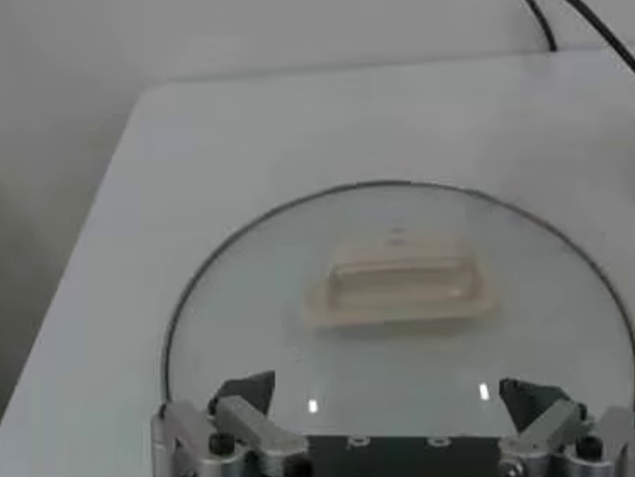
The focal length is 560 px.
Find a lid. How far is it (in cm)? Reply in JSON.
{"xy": [399, 291], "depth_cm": 31.7}
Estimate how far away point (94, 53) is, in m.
0.55
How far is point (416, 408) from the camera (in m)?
0.30
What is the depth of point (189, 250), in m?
0.40
